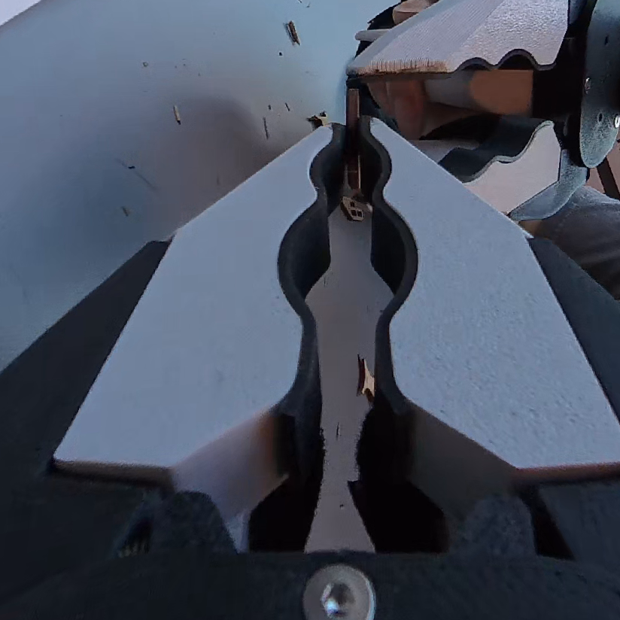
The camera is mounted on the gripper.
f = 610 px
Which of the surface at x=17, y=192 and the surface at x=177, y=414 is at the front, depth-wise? The closer one is the surface at x=177, y=414.
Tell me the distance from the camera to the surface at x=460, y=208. Somewhere near 100 mm.
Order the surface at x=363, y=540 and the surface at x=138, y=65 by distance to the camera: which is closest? The surface at x=138, y=65, it seems.
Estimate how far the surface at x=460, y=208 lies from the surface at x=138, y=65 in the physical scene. ~112 mm
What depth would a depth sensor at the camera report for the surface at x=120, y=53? 158 mm or so.
